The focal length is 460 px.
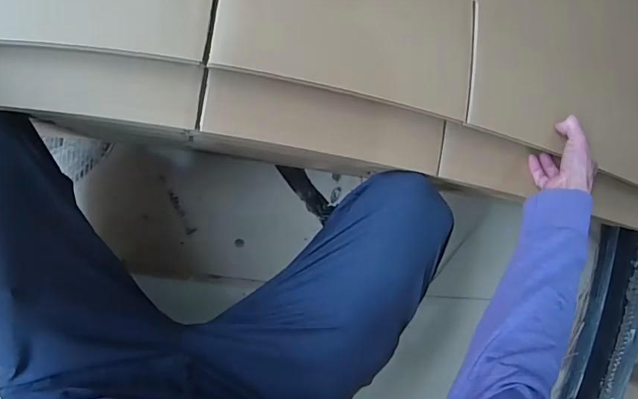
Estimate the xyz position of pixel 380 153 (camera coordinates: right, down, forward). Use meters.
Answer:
(0.074, -0.054, 0.543)

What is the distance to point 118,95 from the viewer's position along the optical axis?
43.4 centimetres

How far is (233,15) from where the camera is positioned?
16.19 inches

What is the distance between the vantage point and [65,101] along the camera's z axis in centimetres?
42.1

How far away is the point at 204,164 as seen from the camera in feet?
2.328

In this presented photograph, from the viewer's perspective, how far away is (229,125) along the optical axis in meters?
0.475

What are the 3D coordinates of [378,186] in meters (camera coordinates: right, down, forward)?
(0.074, -0.016, 0.562)

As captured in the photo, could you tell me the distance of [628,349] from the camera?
37.19 inches

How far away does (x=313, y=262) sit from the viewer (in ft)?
1.733

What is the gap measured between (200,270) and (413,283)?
36.6cm

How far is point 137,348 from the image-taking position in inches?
16.91

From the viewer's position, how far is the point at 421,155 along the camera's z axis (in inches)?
21.89

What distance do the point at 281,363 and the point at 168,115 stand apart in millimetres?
284

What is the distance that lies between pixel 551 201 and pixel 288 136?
31.7 centimetres

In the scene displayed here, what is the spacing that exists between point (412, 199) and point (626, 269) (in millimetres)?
800

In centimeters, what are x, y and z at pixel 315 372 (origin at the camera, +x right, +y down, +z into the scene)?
(0.2, 18.4, 47.0)

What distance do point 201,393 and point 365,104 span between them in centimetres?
35.8
